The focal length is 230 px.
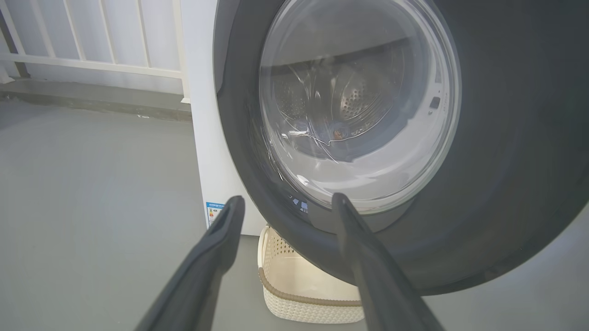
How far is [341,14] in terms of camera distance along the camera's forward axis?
35.1cm

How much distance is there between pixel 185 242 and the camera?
58.6cm

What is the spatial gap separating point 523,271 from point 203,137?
3.239 feet

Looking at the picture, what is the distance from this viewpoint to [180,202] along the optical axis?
69.7cm

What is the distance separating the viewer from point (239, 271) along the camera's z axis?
21.54 inches

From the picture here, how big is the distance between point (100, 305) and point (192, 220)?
10.51 inches

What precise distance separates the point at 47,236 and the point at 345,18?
0.848m

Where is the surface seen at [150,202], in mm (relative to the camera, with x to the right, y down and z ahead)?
(-445, 134, 679)

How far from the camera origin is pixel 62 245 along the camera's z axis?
0.522 meters

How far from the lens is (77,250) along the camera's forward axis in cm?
51.9

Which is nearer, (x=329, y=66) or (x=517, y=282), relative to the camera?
(x=329, y=66)

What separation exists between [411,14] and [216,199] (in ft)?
1.737

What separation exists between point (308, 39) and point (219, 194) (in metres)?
0.385

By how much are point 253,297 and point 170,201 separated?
400mm

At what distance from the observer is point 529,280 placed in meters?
0.621

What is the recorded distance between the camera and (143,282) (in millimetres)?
488

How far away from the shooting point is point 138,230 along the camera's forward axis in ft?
1.952

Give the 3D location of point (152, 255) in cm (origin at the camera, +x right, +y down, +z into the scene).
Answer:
(-35.4, 24.0, 54.3)

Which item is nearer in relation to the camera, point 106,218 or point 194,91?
point 194,91

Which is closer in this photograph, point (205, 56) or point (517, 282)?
point (205, 56)

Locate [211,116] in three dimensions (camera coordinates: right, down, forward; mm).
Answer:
(-166, -85, 445)
